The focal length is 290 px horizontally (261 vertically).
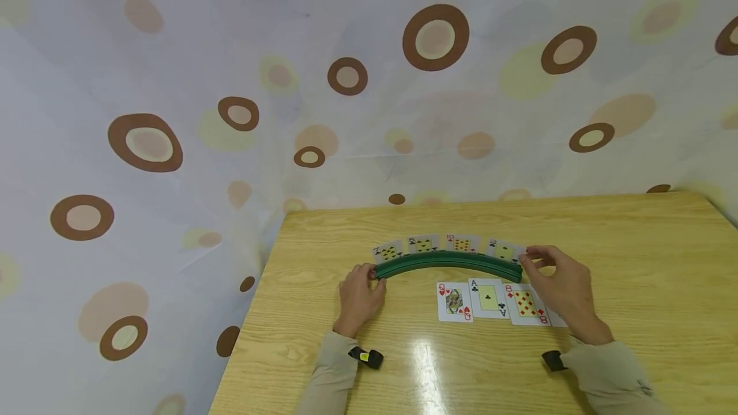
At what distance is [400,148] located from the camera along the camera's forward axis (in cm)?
63.4

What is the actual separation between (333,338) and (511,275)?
0.363 m

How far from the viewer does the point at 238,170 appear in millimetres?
614

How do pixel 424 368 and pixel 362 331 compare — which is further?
pixel 362 331

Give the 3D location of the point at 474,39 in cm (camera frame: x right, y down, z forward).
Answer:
(17.4, -29.2, 44.2)

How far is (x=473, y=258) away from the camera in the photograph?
1.882ft

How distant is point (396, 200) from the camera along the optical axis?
758 mm

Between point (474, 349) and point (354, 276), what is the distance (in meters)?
0.258

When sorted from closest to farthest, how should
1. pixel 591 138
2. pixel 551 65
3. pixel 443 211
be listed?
pixel 551 65 → pixel 591 138 → pixel 443 211

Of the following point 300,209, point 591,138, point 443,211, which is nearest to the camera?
point 591,138

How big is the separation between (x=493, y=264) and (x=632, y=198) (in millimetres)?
390

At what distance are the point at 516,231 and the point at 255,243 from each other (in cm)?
62.0

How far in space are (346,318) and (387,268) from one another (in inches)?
5.96

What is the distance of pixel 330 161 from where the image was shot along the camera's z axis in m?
0.687

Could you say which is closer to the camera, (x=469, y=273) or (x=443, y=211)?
(x=469, y=273)

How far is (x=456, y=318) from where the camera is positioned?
54.3cm

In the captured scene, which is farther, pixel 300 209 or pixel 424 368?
pixel 300 209

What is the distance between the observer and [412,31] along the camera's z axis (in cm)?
44.4

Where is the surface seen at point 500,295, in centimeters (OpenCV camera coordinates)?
(27.0, 18.6, 55.6)

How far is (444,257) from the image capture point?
59.3 cm

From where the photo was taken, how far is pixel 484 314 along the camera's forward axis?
1.760 ft

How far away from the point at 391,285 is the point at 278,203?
370 millimetres

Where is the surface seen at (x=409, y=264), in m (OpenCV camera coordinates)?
(0.101, 0.133, 0.611)
